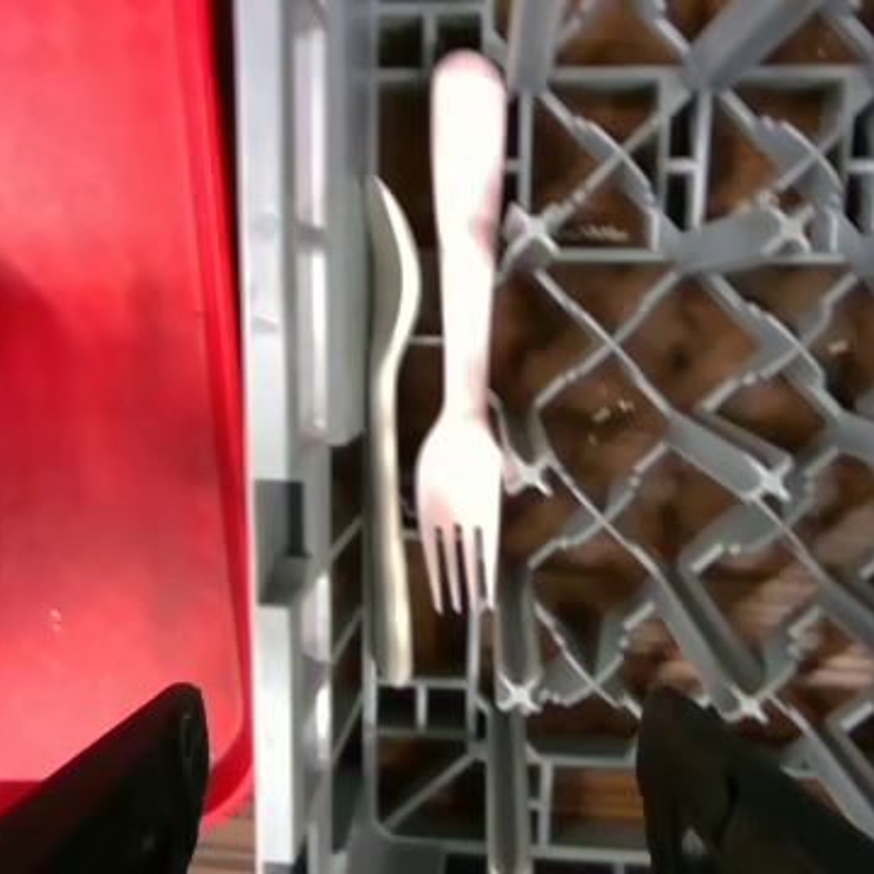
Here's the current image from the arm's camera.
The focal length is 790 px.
Query: Give me the range from the camera to the white fork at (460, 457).
Result: around 22.5 centimeters
Query: Sideways distance, fingertips to the white fork?
Result: 1.0 centimeters to the right
